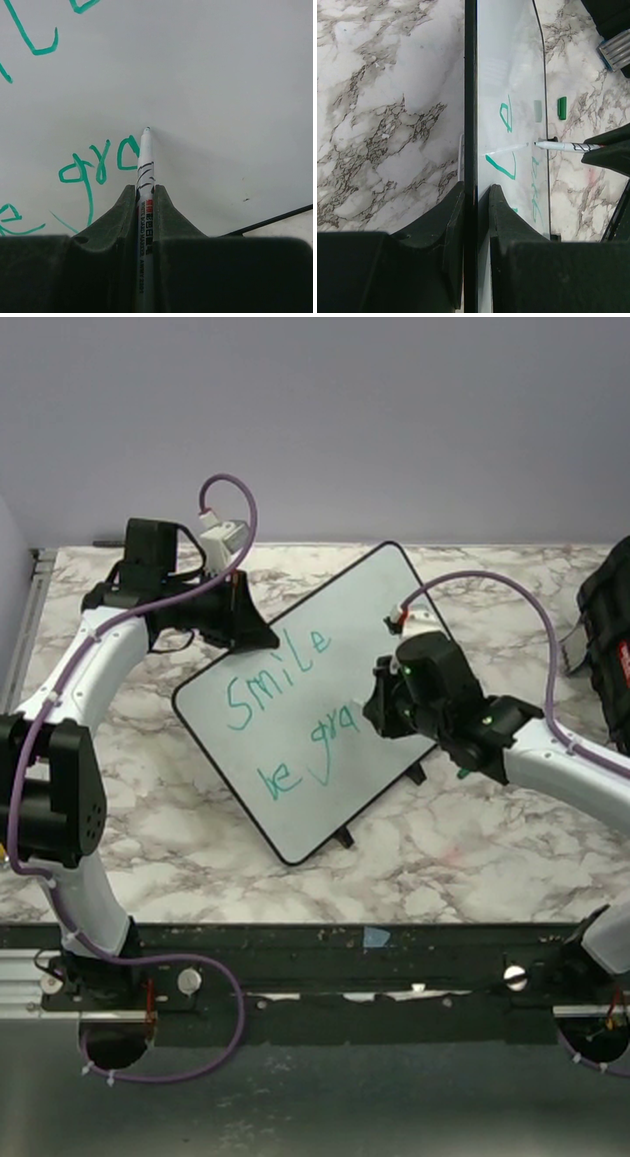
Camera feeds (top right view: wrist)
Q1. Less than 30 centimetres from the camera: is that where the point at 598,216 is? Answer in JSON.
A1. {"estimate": false}

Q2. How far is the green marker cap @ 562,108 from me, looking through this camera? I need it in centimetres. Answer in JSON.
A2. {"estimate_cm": 44.8}

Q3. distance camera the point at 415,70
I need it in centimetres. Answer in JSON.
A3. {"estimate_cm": 33.2}

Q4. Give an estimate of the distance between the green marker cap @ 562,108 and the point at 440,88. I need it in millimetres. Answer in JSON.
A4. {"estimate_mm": 226}

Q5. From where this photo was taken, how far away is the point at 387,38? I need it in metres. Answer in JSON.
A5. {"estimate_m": 0.320}

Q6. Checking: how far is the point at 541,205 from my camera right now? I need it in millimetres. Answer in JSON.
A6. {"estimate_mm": 318}

